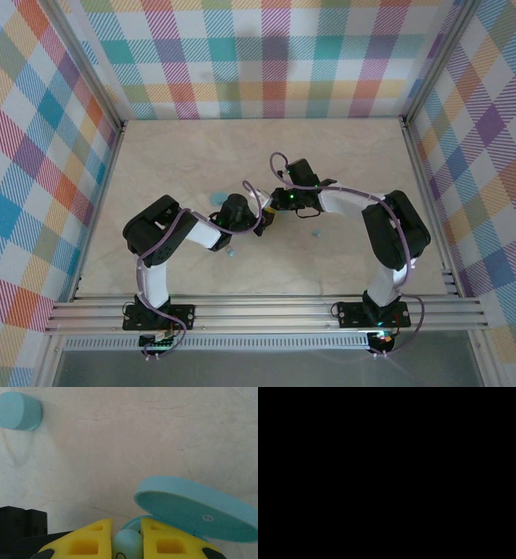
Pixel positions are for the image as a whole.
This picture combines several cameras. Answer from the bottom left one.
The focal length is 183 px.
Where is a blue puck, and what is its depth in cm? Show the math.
Position in the image: (17, 410)
Edge pixels: (16, 430), (20, 392)
Apparent size = √((20 − 16)² + (430 − 392)²) = 38 px
Actual size ≈ 3.9 cm
Depth = focal length × actual size ÷ apparent size = 183 × 3.9 ÷ 38 = 18.8 cm
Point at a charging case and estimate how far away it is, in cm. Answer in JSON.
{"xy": [196, 510], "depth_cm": 8.4}
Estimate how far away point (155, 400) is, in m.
0.139
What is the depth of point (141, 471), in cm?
14.4
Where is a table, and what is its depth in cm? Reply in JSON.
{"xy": [140, 427], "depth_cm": 14.5}
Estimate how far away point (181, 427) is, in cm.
12.9
